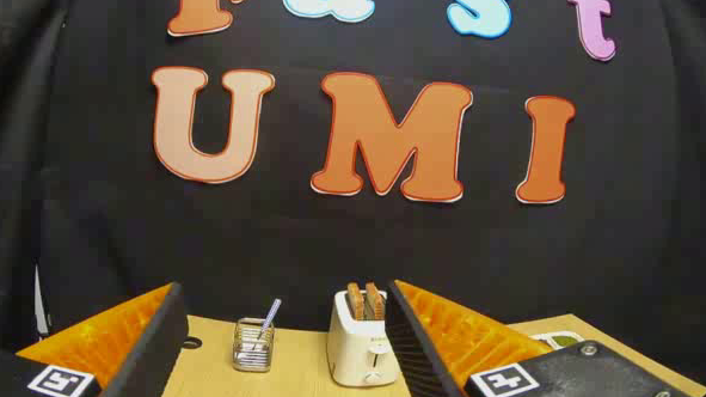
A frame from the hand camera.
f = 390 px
Measure how far the white toaster at (361, 353) and pixel (158, 42) are from each other. In centimetres, please. About 88.5 centimetres.
For my depth test, please say which of pixel (304, 44) and the white toaster at (361, 353) is the farther object. Pixel (304, 44).
Tell me how far into the scene pixel (169, 234) sits, measured from the camera. In centimetres, please. I'd say 84.0 centimetres.
Compared with pixel (223, 374), is pixel (566, 220) farther from the camera? Return a boolean. True
